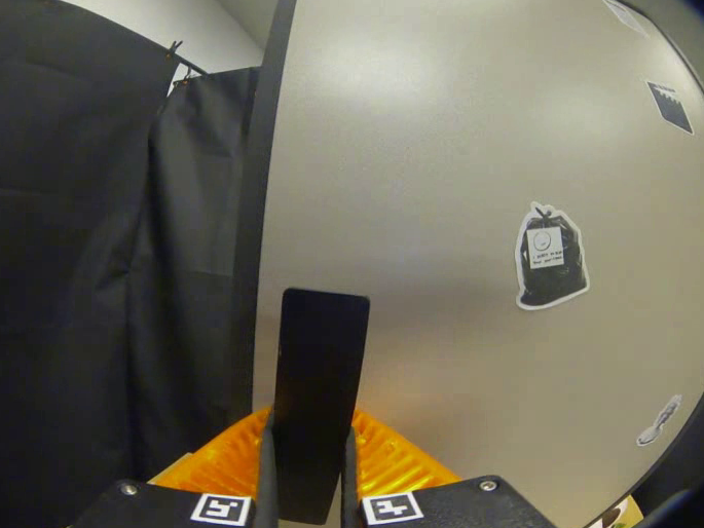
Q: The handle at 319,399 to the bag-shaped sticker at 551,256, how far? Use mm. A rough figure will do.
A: 127
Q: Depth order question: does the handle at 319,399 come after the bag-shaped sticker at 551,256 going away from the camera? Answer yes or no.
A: no
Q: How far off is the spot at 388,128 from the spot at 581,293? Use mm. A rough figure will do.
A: 135
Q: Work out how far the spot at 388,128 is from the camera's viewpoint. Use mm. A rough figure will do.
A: 150
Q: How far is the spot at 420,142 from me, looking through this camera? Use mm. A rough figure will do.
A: 147
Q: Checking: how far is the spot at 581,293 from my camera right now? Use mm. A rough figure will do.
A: 136
